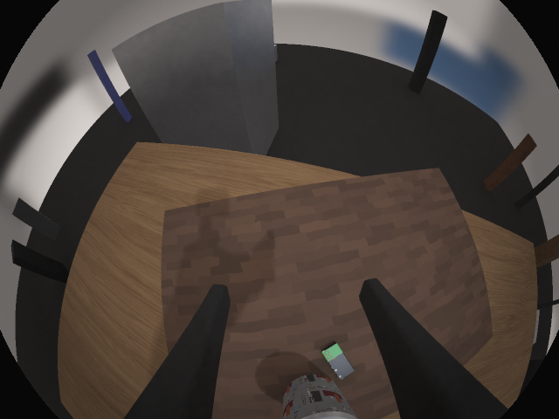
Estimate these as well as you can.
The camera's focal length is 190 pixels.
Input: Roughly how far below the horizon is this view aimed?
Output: 63°
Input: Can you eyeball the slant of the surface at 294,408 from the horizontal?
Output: 90°
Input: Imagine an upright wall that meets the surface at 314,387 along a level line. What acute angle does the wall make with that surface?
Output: 0°
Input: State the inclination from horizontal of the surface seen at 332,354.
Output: 0°
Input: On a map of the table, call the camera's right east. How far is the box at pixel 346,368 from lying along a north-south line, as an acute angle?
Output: 25°
